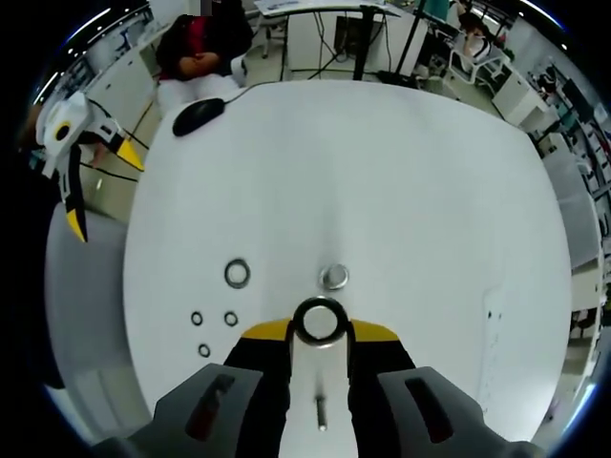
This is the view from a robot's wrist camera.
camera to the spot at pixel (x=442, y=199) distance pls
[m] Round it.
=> About 0.26 meters.
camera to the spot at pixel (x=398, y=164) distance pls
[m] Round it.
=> About 0.27 meters.
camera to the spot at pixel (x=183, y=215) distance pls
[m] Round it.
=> About 0.25 meters.
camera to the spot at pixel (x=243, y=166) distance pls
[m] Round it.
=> About 0.27 meters.
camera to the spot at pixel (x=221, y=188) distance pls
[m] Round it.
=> About 0.26 meters.
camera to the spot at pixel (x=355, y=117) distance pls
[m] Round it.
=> About 0.29 meters.
